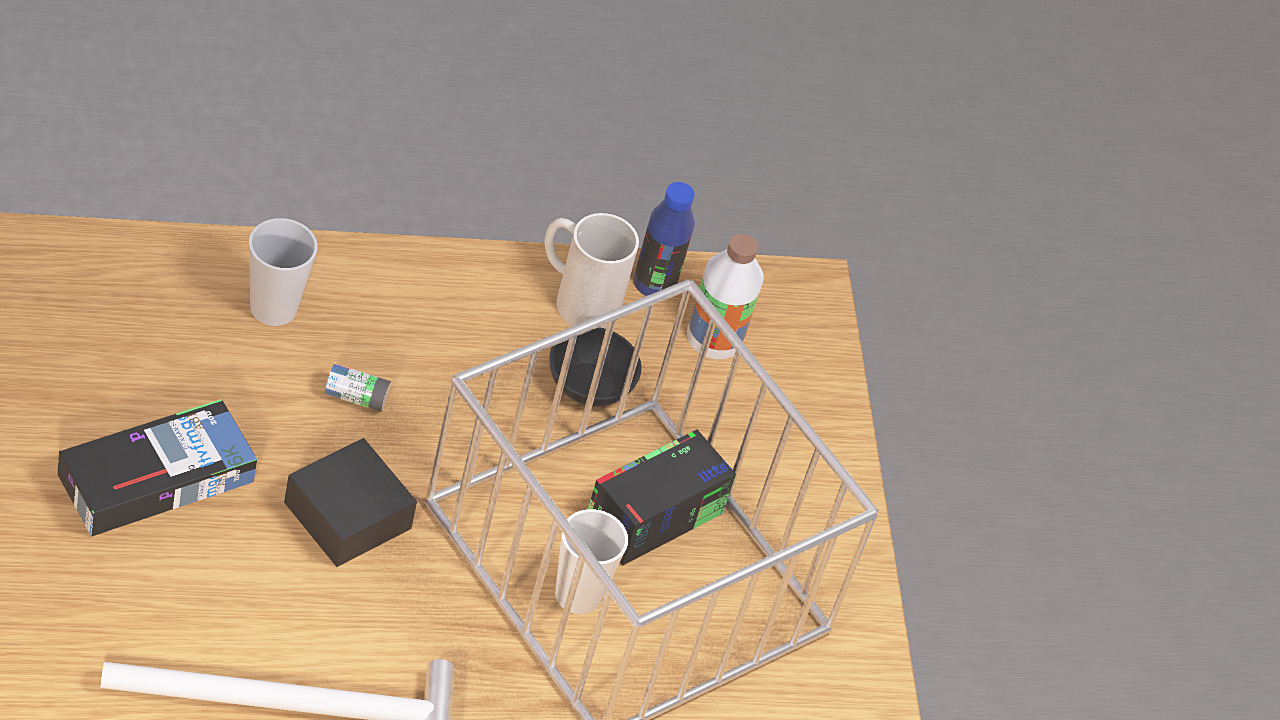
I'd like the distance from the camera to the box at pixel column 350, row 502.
3.29 m
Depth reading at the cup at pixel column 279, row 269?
3.39 m
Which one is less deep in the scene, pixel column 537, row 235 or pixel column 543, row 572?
Pixel column 543, row 572
